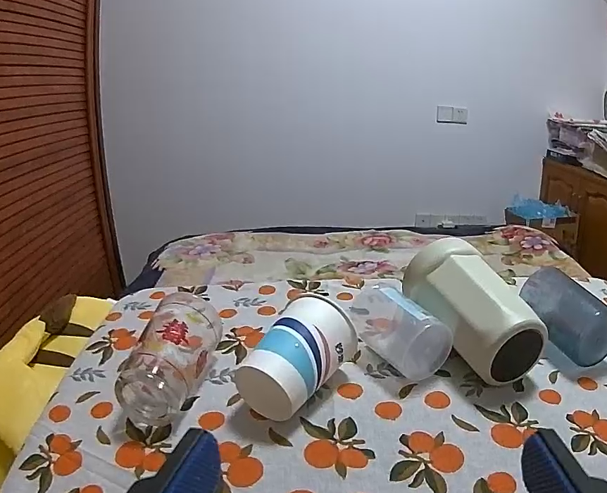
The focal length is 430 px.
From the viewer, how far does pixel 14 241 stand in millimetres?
795

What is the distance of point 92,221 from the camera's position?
3.946 ft

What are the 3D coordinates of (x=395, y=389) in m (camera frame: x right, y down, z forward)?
(0.073, 0.115, 0.330)

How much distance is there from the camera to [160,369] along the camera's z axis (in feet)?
0.962

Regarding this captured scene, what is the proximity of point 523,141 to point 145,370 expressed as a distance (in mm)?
2465

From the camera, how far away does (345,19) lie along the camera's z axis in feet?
6.619

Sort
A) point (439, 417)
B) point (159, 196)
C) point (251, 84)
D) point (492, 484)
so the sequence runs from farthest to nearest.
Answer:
1. point (159, 196)
2. point (251, 84)
3. point (439, 417)
4. point (492, 484)

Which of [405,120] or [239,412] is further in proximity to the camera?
[405,120]

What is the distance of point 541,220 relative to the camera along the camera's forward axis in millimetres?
1881

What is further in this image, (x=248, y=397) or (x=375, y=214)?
(x=375, y=214)

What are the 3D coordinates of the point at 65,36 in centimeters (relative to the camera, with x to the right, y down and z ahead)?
(-67.0, -59.7, 96.4)

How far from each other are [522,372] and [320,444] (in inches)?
7.16

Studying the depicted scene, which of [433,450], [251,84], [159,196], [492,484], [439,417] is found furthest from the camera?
[159,196]

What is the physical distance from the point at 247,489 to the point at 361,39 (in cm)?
221.5

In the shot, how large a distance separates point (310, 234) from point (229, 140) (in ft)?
3.069

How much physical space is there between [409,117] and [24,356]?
2099 mm

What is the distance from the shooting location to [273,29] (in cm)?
203.1

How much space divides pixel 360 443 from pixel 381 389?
0.065 metres

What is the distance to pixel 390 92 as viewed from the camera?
215.1 cm

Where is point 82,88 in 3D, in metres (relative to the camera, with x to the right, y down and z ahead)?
(-0.664, -0.486, 1.108)

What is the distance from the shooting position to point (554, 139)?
2.149m

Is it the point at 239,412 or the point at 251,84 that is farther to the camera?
the point at 251,84

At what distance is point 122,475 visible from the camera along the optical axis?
250mm
